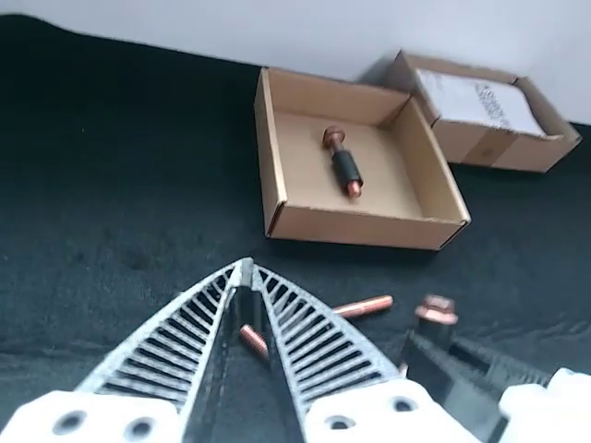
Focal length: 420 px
What depth does the camera see the spot at [60, 17] at?
=> Approximately 37.6cm.
What depth does the camera see the spot at [300, 22] at?
=> Approximately 41.9cm.
What depth does the camera see the spot at [101, 26] at?
=> Approximately 38.7cm.
What depth does the camera see the spot at [560, 180] at?
=> Approximately 50.8cm.
What depth does the camera see the spot at [553, 222] at?
=> Approximately 44.1cm.
What depth does the camera see the spot at [360, 234] at?
=> Approximately 31.7cm.
